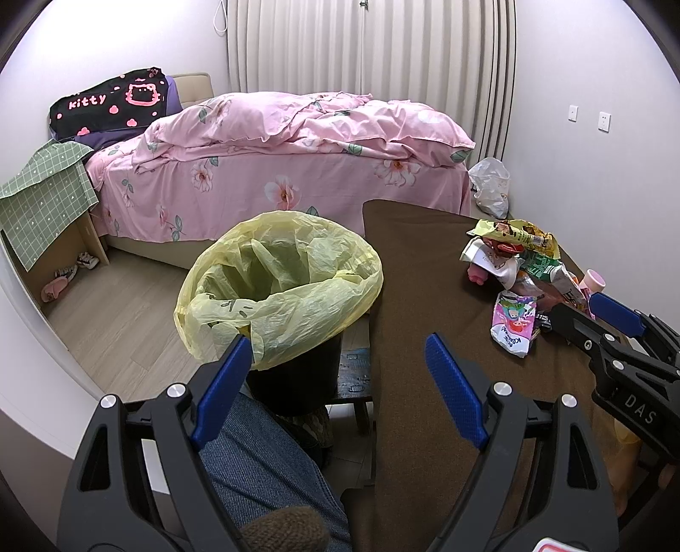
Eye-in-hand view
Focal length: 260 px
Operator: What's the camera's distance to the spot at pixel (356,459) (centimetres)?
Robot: 54.9 cm
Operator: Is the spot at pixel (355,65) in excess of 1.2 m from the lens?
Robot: yes
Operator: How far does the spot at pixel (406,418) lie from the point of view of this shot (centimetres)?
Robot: 18.5 cm
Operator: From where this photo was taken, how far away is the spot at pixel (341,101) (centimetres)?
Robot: 97.2 cm
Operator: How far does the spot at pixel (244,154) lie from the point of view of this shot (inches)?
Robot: 25.7 in
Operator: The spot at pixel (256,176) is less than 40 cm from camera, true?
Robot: no
